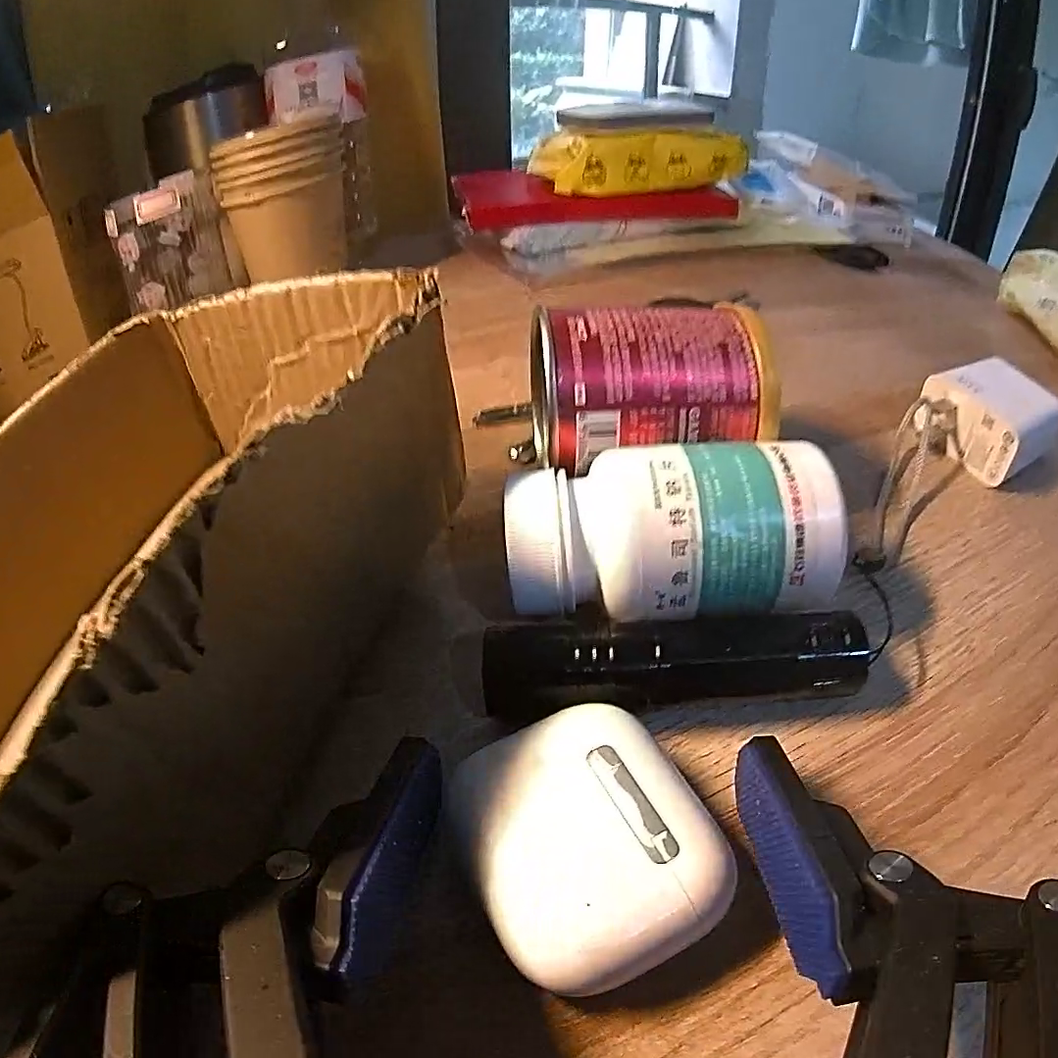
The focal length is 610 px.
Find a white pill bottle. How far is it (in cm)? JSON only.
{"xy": [676, 526], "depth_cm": 12.5}
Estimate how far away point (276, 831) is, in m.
0.113
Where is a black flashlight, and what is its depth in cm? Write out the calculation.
Pixel: (676, 663)
Edge pixels: (681, 621), (686, 701)
Size in pixels = √((686 - 681)² + (701 - 621)²) = 80 px
Real size ≈ 1.8 cm
Distance = focal length × real size / size in pixels = 610 × 1.8 / 80 = 13.7 cm
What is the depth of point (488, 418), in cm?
21.2
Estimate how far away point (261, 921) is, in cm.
6.1
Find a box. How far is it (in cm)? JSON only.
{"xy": [107, 555], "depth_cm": 15.6}
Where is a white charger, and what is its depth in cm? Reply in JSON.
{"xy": [989, 418], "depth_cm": 18.1}
